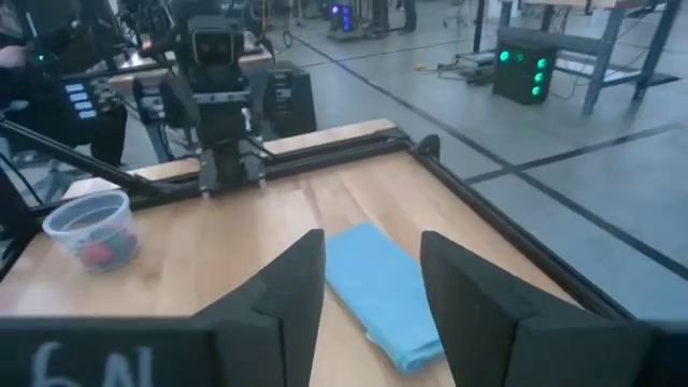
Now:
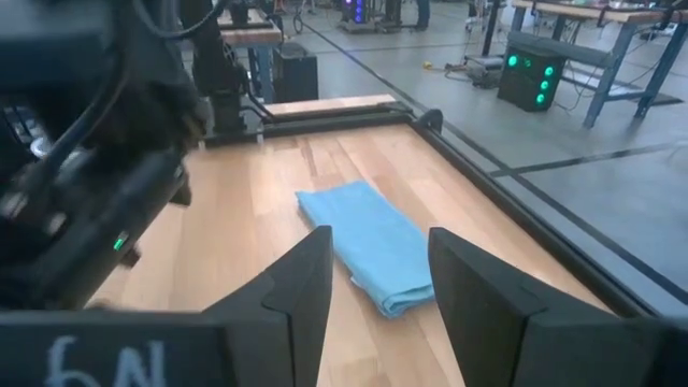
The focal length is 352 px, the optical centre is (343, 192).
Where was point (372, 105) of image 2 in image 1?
[370, 134]
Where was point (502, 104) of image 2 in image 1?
[498, 100]
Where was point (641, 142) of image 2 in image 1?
[641, 125]
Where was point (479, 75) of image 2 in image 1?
[473, 73]
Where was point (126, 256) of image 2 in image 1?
moved
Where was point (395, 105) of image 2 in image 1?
[392, 132]
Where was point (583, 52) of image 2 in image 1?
[574, 41]
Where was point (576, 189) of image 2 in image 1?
[581, 181]
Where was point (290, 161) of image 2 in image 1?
[295, 205]
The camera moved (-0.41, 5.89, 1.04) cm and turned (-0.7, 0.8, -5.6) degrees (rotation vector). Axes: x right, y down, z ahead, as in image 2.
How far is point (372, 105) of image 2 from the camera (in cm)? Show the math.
Match in image 1: (370, 134)
Lens distortion: small
Corrected for the turn = (370, 134) rotated by (0.7, -0.8, 5.6) degrees = (371, 132)
Shift in y = 132 - 105 = 27 px
Pixels from centre = 132 - 192 = -60 px
Depth = (focal length * move down - pixels from centre * move ahead) / shift = (352 * 5.89 - (-60) * 1.04) / 27 = (2073.28 - (-62.4)) / 27 = 2135.68 / 27 = 79.1 cm
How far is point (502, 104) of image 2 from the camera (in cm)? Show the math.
Match in image 1: (498, 100)
Lens distortion: small
Corrected for the turn = (498, 100) rotated by (0.7, -0.8, 5.6) degrees = (501, 111)
Shift in y = 111 - 104 = 7 px, too small to triangulate
Depth by eye ≈ 318.7 cm
